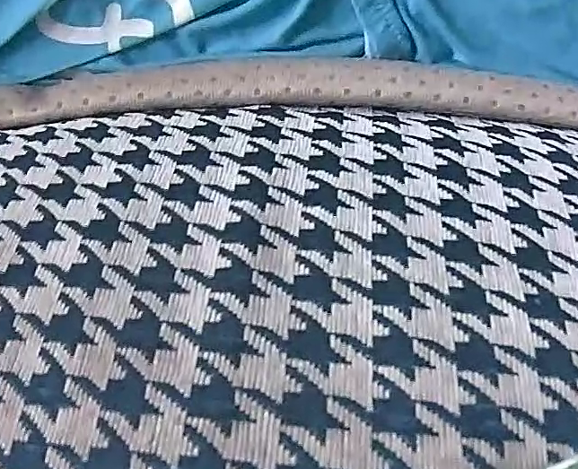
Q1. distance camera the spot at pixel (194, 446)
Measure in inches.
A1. It's about 6.5 in away.

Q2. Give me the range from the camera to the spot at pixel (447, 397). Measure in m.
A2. Somewhere near 0.177 m.

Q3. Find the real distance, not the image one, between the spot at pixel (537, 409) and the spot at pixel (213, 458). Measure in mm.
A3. 91 mm or so.

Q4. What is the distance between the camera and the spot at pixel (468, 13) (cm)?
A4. It's about 29.4 cm away.

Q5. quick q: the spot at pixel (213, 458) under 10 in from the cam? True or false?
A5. True.

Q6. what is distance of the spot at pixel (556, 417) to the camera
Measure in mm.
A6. Estimated at 172 mm.

